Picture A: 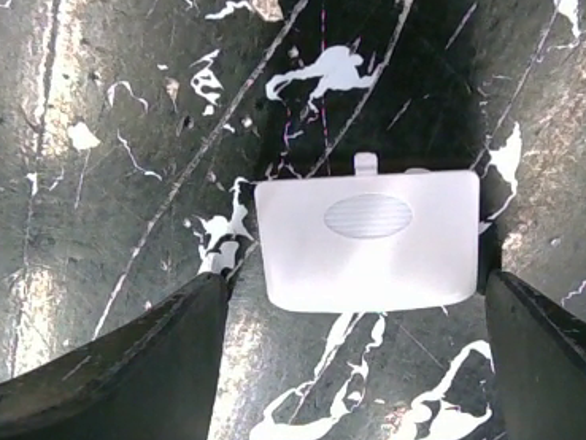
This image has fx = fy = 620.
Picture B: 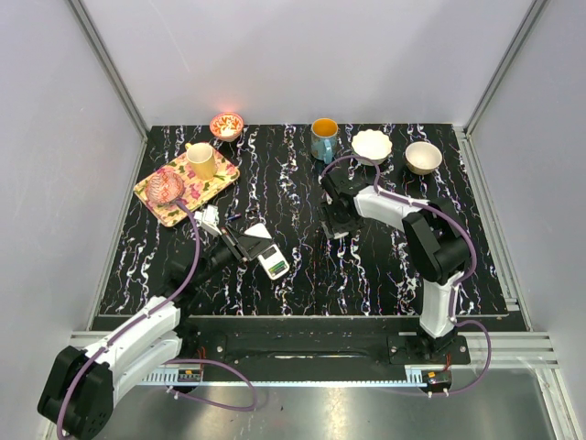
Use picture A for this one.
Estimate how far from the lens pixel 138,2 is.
121 millimeters
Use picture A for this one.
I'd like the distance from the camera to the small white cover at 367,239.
137 millimeters
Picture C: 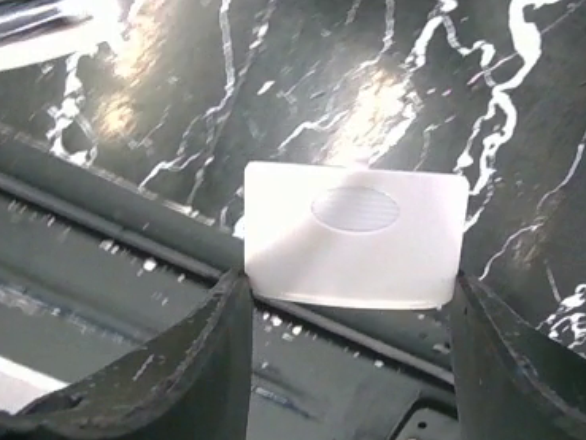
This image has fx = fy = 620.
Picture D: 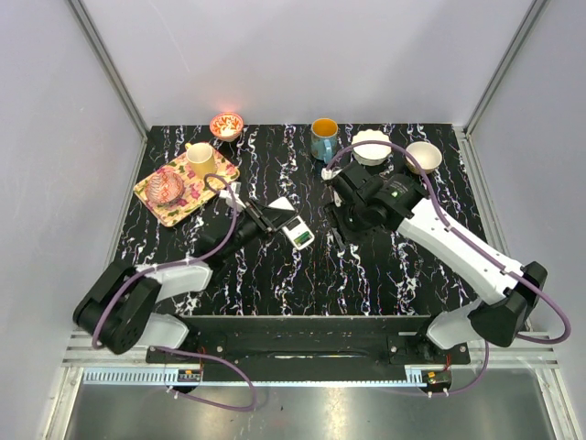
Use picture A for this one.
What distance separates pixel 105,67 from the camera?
129 millimeters
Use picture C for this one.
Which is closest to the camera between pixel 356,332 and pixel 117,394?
pixel 117,394
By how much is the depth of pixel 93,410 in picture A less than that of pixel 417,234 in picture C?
60 millimeters
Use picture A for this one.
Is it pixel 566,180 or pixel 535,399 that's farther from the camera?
pixel 566,180
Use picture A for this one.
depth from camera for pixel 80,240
152 millimeters
